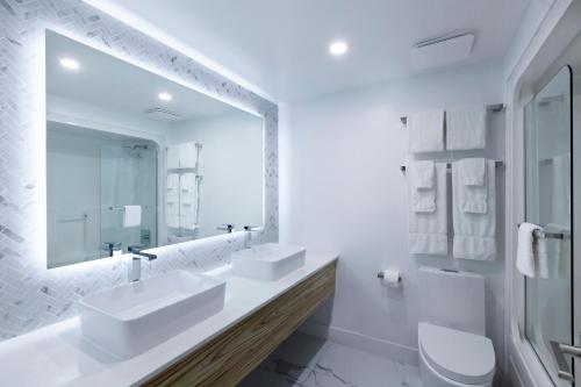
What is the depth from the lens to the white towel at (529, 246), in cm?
137.3
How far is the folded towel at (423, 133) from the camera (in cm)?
202.1
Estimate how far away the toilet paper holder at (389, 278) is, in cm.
221.7
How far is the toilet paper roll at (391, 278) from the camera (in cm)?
217.6
